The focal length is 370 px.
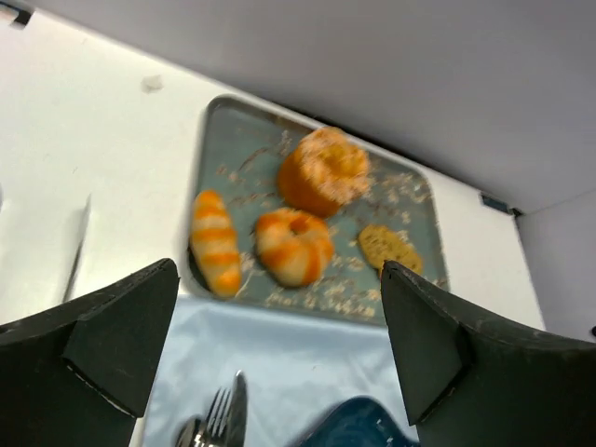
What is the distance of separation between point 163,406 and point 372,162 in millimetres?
510

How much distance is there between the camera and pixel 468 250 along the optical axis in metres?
0.727

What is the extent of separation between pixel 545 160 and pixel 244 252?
647 millimetres

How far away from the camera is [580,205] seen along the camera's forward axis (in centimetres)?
79.4

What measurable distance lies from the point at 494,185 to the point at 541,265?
0.220m

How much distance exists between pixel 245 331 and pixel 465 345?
0.377m

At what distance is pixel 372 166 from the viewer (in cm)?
66.9

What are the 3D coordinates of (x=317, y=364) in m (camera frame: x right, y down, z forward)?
(0.033, 0.173, 0.460)

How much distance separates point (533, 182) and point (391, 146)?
354 millimetres

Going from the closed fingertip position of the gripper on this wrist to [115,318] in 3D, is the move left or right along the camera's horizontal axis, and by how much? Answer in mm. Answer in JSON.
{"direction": "left", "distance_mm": 43}

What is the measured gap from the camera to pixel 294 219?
502 mm

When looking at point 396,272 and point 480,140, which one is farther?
point 480,140

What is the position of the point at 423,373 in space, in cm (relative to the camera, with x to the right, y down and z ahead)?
(3.7, 4.1, 10.1)

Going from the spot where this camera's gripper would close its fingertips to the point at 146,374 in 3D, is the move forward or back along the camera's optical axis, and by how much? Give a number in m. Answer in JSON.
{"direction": "back", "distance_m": 0.030}

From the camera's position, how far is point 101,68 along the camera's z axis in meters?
0.474

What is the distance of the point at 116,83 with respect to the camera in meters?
0.476

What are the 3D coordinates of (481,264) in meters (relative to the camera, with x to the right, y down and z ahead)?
(0.384, 0.074, 0.731)

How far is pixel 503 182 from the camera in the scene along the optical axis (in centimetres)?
80.5

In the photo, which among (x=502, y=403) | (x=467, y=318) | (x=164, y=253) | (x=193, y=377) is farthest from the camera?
(x=164, y=253)

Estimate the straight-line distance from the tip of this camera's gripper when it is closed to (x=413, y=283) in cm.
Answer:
5.7

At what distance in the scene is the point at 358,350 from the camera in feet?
1.629

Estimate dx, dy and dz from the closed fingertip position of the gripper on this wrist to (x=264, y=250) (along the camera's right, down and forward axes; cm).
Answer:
(-2.7, 1.3, 30.3)

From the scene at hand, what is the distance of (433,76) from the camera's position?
551mm

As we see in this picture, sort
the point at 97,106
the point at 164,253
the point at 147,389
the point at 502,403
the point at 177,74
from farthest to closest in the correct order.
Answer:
the point at 177,74
the point at 97,106
the point at 164,253
the point at 147,389
the point at 502,403

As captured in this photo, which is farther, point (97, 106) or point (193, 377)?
point (97, 106)

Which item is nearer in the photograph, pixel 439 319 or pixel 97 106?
pixel 439 319

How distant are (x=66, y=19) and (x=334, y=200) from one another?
1.367ft
